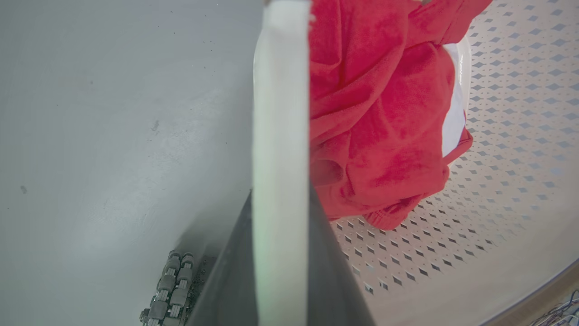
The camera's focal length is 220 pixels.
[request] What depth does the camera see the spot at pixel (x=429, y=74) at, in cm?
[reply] 15.1 cm, roughly.
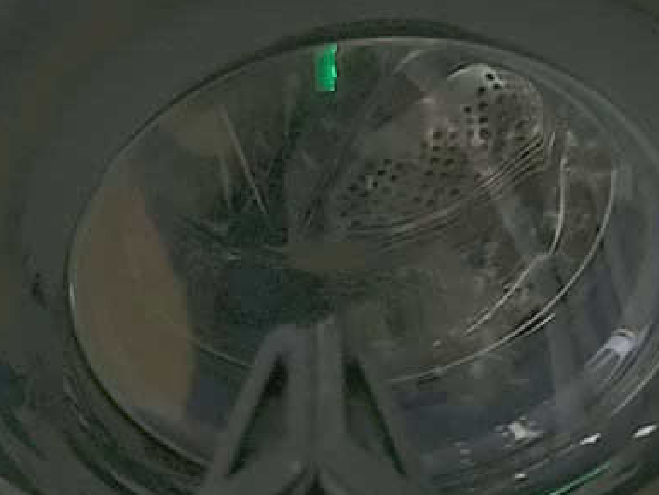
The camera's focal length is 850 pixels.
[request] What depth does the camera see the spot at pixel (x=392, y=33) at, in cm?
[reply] 31.7 cm, roughly.
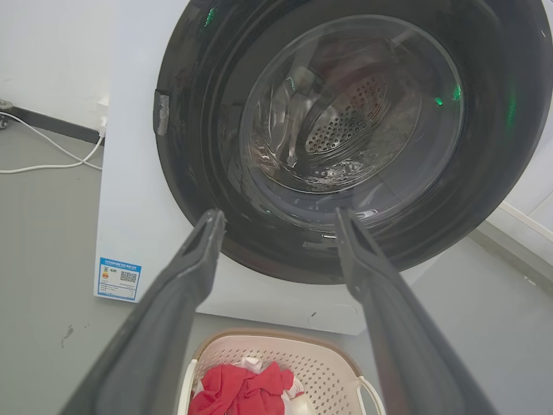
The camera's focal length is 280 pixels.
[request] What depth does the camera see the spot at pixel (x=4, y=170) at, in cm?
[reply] 75.5 cm, roughly.
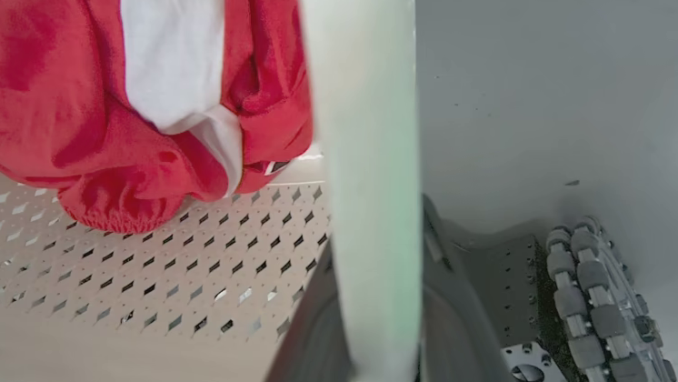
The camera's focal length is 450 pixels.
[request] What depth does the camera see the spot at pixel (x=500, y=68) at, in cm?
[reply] 39.5 cm, roughly.
